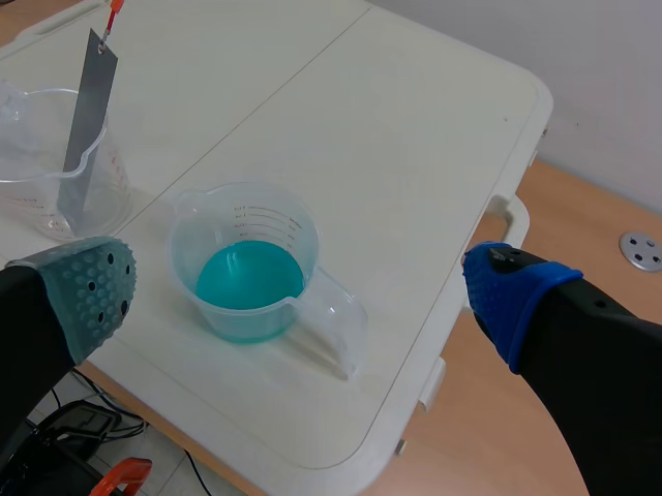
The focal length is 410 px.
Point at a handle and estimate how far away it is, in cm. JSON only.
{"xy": [329, 331], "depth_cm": 30.0}
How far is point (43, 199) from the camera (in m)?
0.280
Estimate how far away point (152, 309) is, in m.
0.316
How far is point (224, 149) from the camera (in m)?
0.407
